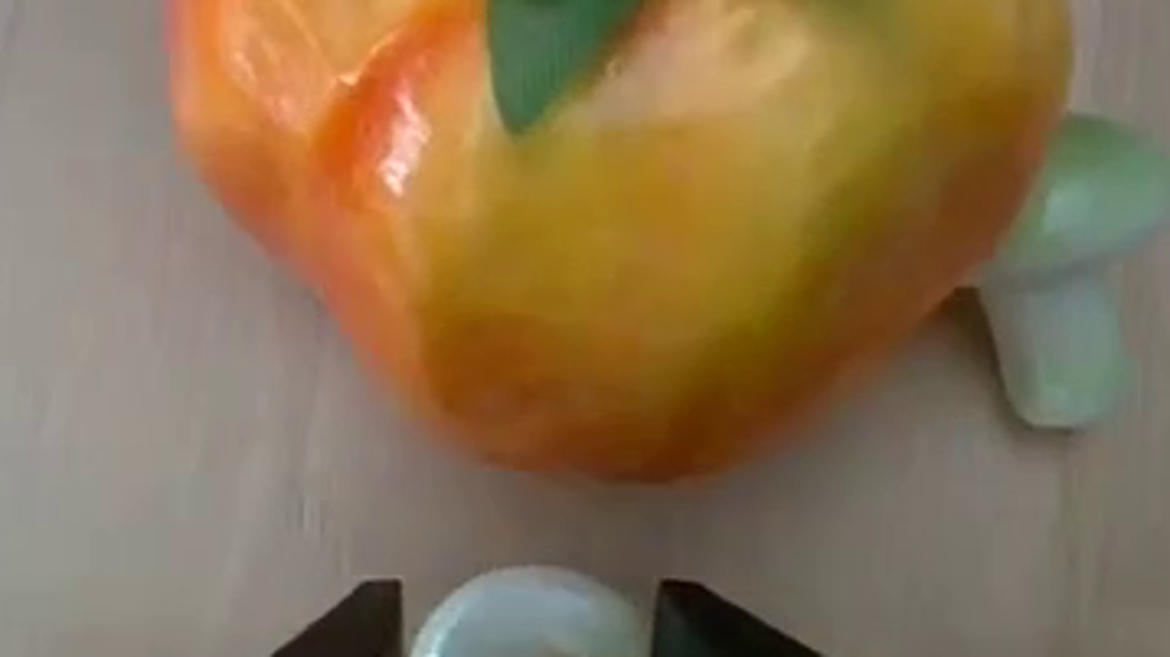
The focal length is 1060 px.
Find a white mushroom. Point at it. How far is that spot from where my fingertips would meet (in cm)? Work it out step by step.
Where the fingertips would meet: at (538, 628), depth: about 11.0 cm
White mushroom: at (1109, 187), depth: about 10.9 cm
Forward = object depth - fingertip depth = 10.9 - 11.0 = -0.1 cm
Right of the fingertips: about 5.9 cm
Down from the fingertips: about -4.5 cm
Total distance = sqrt(forward^2 + right^2 + down^2) = sqrt((-0.1)^2 + 5.9^2 + (-4.5)^2) = 7.4 cm
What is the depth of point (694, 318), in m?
0.077
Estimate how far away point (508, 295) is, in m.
0.078
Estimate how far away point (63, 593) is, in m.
0.129
